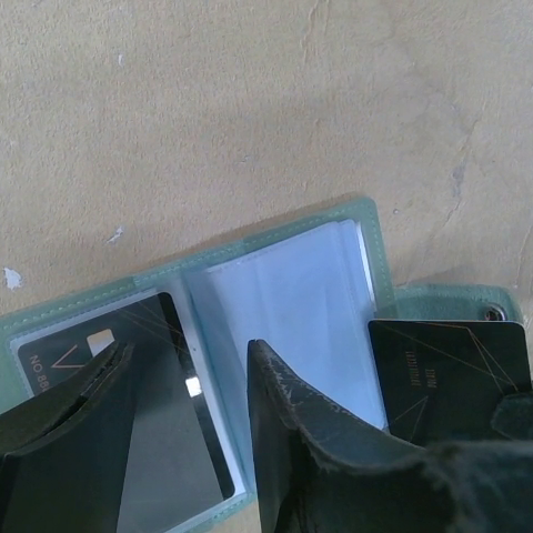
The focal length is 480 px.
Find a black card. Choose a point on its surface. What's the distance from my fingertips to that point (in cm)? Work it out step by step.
Where the fingertips would meet: pixel (190, 352), depth: about 14.8 cm
Black card: pixel (449, 372), depth: about 17.4 cm
Ahead = object depth - fingertip depth = 17.4 - 14.8 = 2.6 cm
Right of the fingertips: about 9.3 cm
Down from the fingertips: about 1.2 cm
Straight-line distance = sqrt(ahead^2 + right^2 + down^2) = sqrt(2.6^2 + 9.3^2 + 1.2^2) = 9.7 cm
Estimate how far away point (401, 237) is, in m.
0.204
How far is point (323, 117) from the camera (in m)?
0.186
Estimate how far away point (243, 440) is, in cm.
18.3
